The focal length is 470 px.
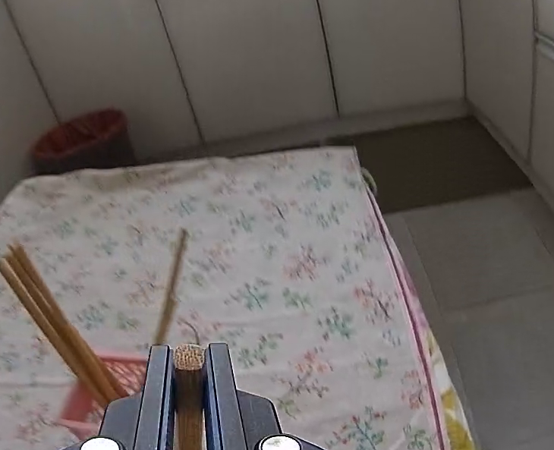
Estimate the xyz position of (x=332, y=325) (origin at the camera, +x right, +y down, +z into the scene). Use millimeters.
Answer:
(57, 101, 464)

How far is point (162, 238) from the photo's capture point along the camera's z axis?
622 millimetres

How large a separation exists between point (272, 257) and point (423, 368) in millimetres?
230

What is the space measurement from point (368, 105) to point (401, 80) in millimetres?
120

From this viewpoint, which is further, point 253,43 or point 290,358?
point 253,43

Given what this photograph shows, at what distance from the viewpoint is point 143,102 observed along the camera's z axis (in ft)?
3.965

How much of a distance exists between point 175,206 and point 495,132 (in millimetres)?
918

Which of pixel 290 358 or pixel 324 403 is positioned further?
pixel 290 358

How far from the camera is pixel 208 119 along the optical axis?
1.263 m

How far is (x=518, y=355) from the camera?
0.715 m

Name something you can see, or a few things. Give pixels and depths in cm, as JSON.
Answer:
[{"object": "floral tablecloth", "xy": [265, 237], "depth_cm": 58.6}, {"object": "pink holder", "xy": [85, 409], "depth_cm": 32.8}]

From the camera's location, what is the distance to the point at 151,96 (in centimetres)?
120.1

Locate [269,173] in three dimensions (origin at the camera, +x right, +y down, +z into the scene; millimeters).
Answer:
(-11, -76, 695)

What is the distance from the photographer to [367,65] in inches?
47.20

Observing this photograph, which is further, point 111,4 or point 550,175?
point 111,4

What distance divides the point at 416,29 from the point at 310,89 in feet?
1.121

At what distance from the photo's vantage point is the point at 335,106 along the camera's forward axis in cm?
127.2

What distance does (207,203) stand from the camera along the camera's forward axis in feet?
2.185
